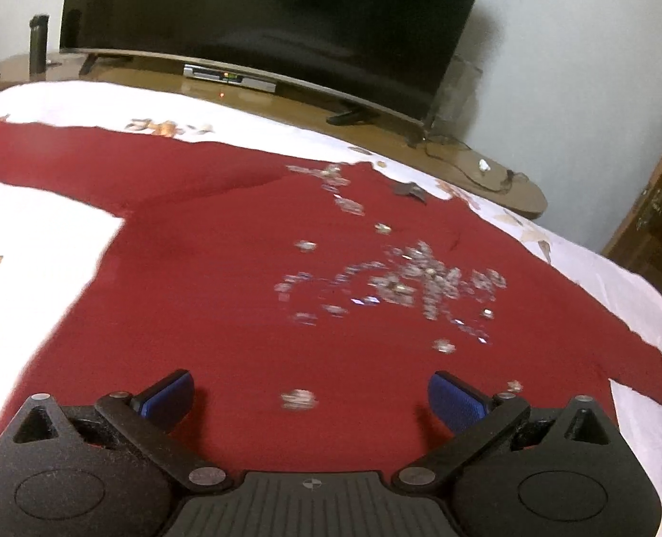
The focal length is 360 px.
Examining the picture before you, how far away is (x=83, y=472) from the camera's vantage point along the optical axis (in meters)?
0.05

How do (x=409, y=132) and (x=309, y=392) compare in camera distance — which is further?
(x=409, y=132)

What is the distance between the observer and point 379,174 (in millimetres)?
420

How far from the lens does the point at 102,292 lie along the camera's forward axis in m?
0.18

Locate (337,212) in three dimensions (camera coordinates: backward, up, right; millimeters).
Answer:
(-328, 51, 6)

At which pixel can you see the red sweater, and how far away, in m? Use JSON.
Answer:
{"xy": [227, 263], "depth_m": 0.233}

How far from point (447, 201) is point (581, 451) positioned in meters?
0.39

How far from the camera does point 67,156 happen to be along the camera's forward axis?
0.894 ft

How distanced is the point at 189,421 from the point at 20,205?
24.2 cm

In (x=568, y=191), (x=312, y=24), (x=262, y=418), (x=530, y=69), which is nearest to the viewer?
(x=262, y=418)

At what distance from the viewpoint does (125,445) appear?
68 millimetres

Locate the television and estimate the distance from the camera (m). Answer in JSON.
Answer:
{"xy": [274, 15], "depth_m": 0.723}

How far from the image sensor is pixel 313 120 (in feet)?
2.62

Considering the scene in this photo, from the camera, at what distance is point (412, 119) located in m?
0.86

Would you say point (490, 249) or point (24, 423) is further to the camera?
point (490, 249)

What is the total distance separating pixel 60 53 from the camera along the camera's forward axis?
0.76m

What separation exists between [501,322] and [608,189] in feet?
4.32

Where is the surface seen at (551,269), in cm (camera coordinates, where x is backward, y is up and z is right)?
(-38.5, 0.3, 27.4)

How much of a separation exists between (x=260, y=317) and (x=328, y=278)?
6.4 centimetres
